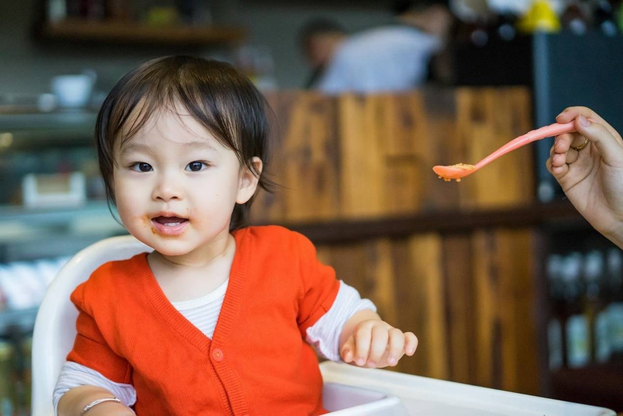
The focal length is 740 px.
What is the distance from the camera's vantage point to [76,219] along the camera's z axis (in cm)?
227

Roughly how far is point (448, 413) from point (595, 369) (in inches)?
82.6

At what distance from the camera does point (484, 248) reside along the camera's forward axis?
8.02 feet

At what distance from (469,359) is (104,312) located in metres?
1.73

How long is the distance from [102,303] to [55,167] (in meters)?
1.48

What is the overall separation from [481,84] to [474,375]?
0.98m

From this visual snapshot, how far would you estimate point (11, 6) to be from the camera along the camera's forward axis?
3.22m

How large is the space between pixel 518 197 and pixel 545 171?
124 mm

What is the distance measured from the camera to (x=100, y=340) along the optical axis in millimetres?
938

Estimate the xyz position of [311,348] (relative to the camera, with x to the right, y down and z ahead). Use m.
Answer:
(0.00, 0.20, 1.04)

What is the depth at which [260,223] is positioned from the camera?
2105mm

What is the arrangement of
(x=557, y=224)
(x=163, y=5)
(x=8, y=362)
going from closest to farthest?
1. (x=8, y=362)
2. (x=557, y=224)
3. (x=163, y=5)

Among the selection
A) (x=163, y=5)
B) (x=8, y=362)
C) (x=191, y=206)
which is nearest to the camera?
(x=191, y=206)

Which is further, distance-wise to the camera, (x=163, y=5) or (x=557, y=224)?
(x=163, y=5)

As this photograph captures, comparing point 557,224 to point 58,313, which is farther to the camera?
point 557,224

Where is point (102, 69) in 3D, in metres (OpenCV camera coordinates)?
(-0.97, -0.64, 3.45)

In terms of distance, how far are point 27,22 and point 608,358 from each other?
2.80 metres

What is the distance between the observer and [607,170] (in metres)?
0.94

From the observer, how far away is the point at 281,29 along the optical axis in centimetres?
392

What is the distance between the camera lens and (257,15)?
3.83m

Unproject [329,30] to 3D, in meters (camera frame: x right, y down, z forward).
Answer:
(0.09, -0.88, 3.71)

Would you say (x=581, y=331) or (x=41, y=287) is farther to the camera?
(x=581, y=331)

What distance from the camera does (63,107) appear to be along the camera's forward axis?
2271mm
